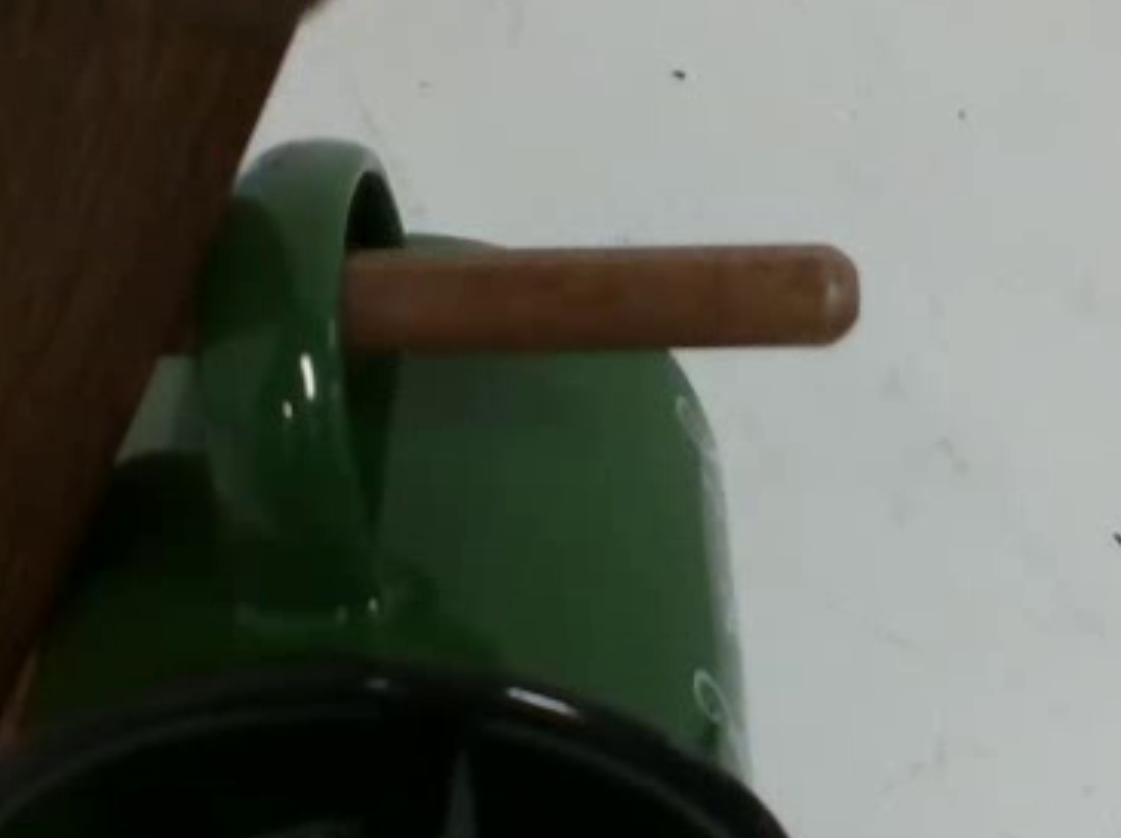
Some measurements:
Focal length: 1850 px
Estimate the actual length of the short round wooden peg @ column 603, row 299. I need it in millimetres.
The estimated length of the short round wooden peg @ column 603, row 299 is 44 mm.
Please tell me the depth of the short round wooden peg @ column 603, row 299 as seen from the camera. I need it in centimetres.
The short round wooden peg @ column 603, row 299 sits 16.1 cm from the camera.
